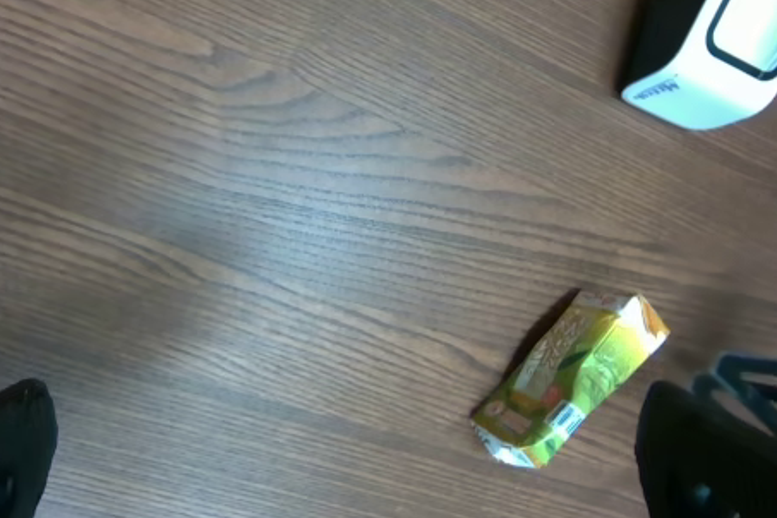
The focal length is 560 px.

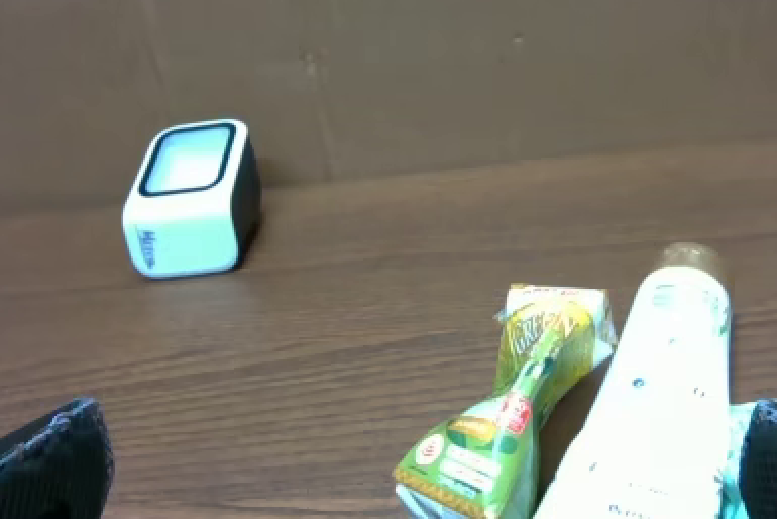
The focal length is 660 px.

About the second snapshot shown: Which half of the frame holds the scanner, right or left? left
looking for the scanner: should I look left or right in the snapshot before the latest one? right
